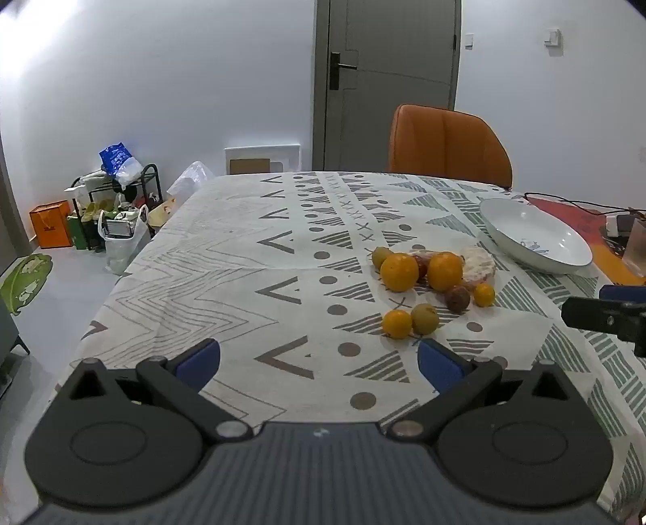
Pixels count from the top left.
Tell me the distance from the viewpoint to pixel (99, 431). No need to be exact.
Roughly 5 cm
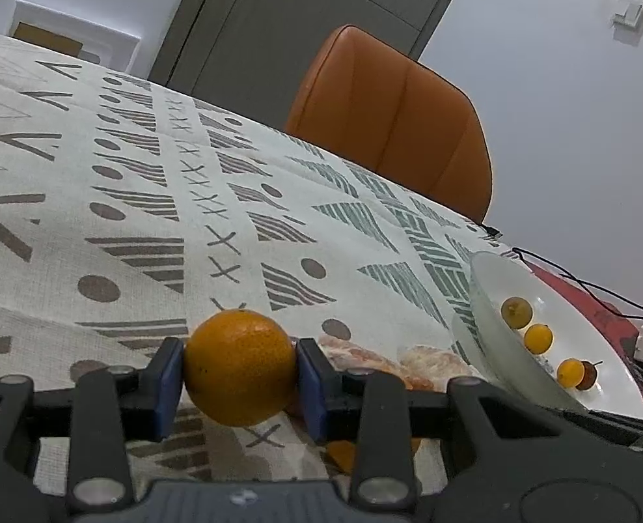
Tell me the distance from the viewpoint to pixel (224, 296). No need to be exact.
Roughly 23 cm
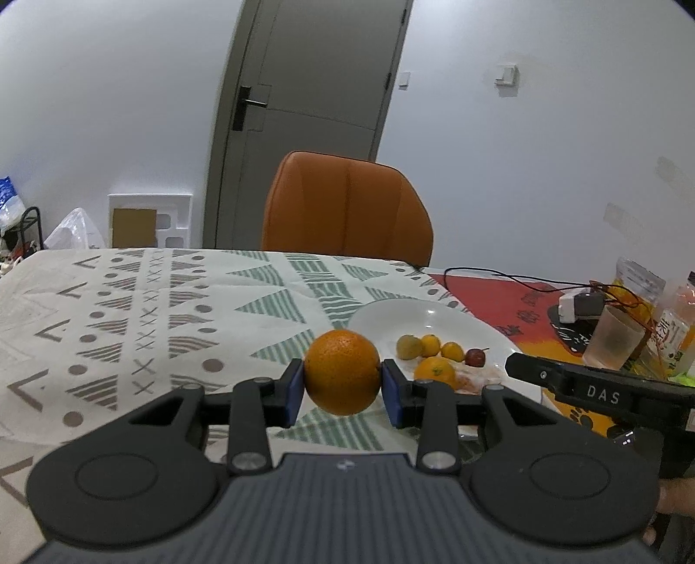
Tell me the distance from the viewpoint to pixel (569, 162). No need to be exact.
Roughly 71 cm
